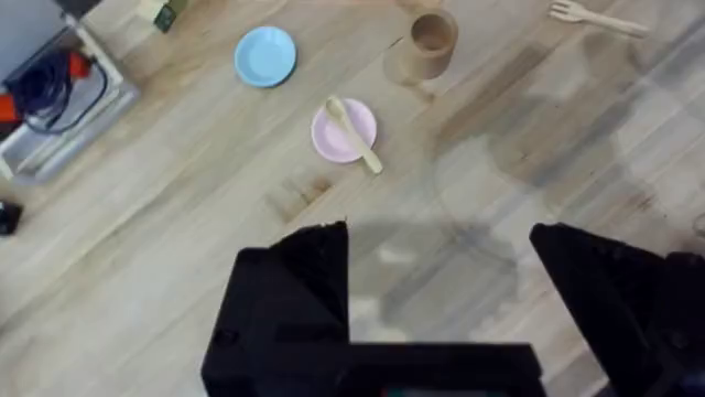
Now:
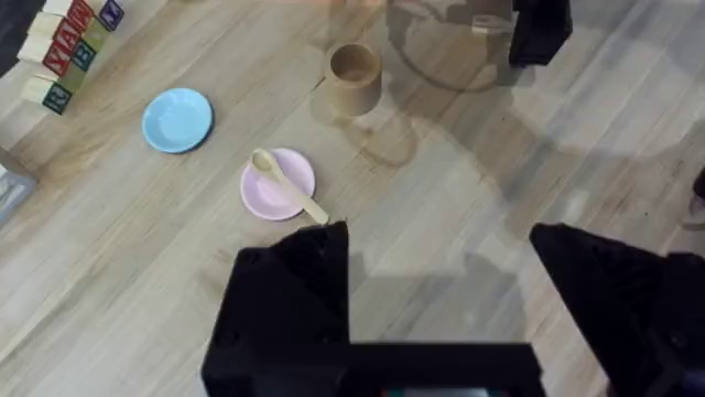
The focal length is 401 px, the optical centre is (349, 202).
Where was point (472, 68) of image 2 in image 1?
[540, 52]
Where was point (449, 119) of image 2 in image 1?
[507, 98]
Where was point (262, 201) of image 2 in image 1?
[328, 143]
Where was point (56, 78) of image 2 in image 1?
[167, 1]
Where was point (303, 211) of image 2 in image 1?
[361, 158]
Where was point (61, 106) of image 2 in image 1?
[166, 26]
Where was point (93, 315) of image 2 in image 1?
[180, 211]
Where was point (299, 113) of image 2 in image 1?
[372, 68]
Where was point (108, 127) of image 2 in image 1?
[204, 53]
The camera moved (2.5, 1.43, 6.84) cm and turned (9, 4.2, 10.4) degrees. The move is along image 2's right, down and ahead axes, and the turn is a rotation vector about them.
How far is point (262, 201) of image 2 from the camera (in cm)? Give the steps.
In image 1: (328, 143)
Lens distortion: small
With the camera's turn undone = (328, 143) rotated by (-9, -4.2, -10.4) degrees = (294, 213)
Parallax in x = 294 - 262 = 32 px
Pixels from centre = 294 - 349 = -55 px
Depth = (focal length * move right - pixels from centre * move ahead) / parallax = (401 * 2.5 - (-55) * 6.84) / 32 = (1002.5 - (-376.2)) / 32 = 1378.7 / 32 = 43.1 cm
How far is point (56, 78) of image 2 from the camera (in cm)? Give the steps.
In image 1: (167, 1)
Lens distortion: small
With the camera's turn undone = (167, 1) rotated by (-9, -4.2, -10.4) degrees = (115, 105)
Parallax in x = 115 - 56 = 59 px
Pixels from centre = 115 - 349 = -234 px
Depth = (focal length * move right - pixels from centre * move ahead) / parallax = (401 * 2.5 - (-234) * 6.84) / 59 = (1002.5 - (-1600.56)) / 59 = 2603.06 / 59 = 44.1 cm
